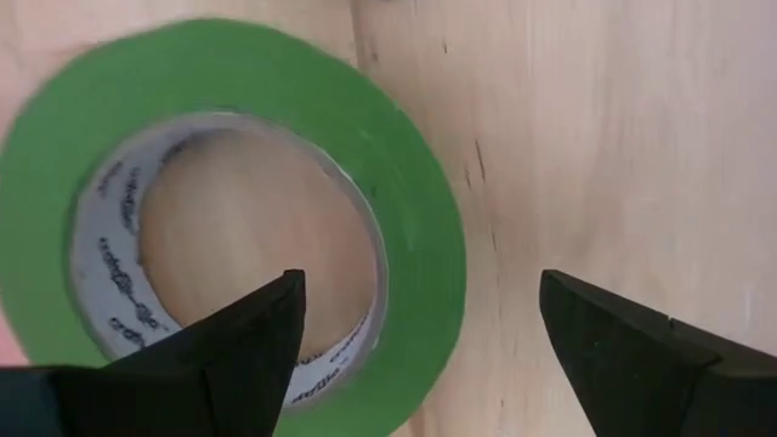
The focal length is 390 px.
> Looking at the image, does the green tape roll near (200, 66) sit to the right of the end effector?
Nope.
